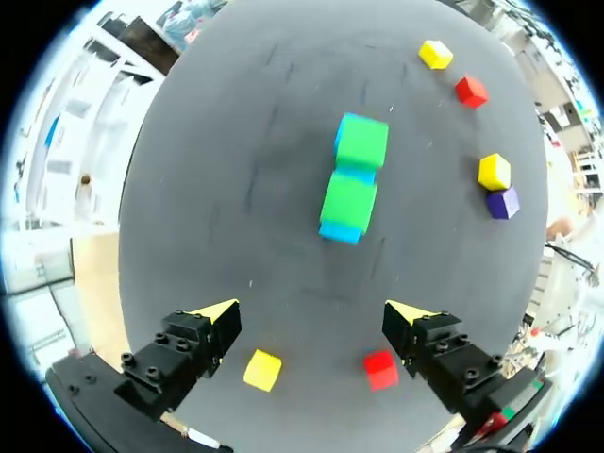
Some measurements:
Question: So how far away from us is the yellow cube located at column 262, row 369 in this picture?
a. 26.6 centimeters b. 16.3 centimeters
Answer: b

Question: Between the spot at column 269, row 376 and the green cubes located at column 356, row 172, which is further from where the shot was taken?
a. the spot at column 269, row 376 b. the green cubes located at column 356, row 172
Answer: a

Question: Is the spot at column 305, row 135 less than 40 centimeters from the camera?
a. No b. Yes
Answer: b

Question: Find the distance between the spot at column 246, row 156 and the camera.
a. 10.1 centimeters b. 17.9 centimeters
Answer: b

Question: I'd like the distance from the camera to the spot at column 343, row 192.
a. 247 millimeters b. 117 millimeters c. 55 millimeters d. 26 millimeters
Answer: b

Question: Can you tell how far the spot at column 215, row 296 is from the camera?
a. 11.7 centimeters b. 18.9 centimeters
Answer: b

